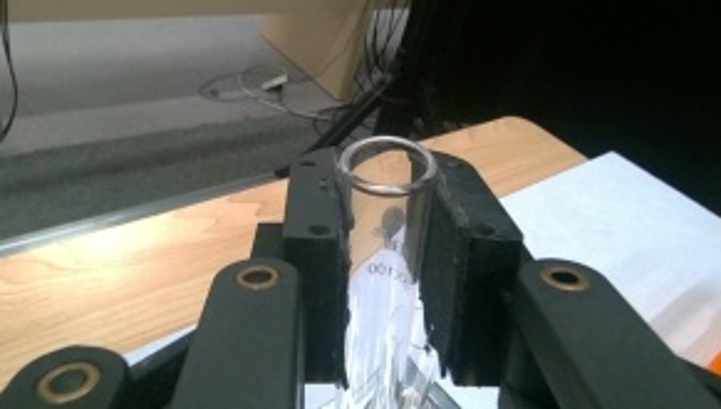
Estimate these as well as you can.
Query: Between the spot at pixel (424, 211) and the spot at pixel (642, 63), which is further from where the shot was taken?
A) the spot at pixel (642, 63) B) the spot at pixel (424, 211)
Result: A) the spot at pixel (642, 63)
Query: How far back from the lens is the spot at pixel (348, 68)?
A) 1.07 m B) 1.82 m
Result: B) 1.82 m
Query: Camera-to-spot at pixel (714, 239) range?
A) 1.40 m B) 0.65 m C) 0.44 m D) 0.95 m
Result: C) 0.44 m
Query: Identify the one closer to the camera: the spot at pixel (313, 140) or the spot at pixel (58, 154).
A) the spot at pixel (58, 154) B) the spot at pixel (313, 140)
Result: A) the spot at pixel (58, 154)
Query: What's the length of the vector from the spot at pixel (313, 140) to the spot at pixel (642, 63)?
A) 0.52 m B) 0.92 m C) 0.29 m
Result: B) 0.92 m
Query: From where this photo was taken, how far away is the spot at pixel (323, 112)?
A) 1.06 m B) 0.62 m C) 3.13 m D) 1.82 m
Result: D) 1.82 m
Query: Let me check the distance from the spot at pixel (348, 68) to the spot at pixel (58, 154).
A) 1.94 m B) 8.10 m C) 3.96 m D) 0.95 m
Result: D) 0.95 m
